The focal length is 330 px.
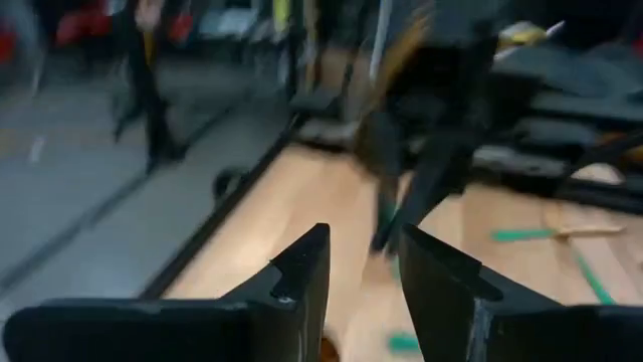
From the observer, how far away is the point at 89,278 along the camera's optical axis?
153.1cm

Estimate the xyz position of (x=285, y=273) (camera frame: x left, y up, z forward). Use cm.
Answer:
(0.8, -1.9, 7.0)

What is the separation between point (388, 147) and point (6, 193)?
2742mm

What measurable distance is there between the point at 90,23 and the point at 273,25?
3.926 ft

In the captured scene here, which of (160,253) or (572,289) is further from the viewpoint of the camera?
(160,253)

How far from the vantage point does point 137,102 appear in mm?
2083

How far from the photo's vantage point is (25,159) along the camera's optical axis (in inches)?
92.31

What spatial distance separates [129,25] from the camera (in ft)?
5.894

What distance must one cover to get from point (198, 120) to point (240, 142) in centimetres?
57.9

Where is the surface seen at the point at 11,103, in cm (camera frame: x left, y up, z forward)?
(303.0, 78.8, 311.9)

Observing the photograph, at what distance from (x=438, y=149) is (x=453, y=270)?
0.139 metres

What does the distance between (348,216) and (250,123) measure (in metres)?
2.560

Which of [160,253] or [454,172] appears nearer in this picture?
[454,172]

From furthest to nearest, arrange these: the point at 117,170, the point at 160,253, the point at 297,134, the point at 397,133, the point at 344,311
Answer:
the point at 117,170, the point at 160,253, the point at 297,134, the point at 344,311, the point at 397,133

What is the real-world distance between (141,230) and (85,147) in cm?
123.1

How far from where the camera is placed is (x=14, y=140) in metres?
2.566

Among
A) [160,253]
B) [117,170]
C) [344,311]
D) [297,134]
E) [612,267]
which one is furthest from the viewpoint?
[117,170]

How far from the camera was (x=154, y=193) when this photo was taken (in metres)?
2.078

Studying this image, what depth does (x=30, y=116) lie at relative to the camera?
9.563 ft

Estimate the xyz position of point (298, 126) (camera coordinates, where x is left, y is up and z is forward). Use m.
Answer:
(0.062, 0.141, 0.790)

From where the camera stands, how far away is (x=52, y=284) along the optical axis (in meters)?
1.499

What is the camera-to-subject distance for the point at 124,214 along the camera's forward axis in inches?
74.76

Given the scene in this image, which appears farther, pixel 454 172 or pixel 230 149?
pixel 230 149
